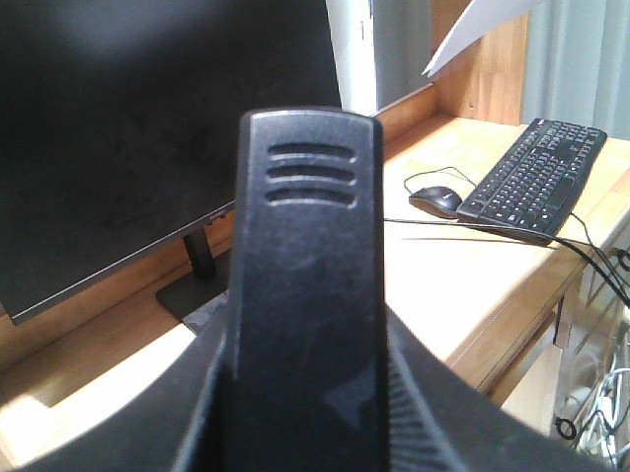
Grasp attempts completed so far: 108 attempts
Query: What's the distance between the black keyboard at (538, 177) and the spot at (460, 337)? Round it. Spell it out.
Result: Forty-one centimetres.
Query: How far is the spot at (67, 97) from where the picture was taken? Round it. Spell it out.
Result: Forty-nine centimetres.
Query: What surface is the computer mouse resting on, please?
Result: A light wooden desk
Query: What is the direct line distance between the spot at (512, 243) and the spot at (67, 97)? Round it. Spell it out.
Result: Sixty-three centimetres.
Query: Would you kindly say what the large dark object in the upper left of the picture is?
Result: A black monitor or screen
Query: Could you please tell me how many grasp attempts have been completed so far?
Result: So far, 108 grasp attempts have been completed.
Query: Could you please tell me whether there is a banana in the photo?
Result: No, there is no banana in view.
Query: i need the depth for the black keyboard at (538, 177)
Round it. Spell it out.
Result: Eighty-eight centimetres.
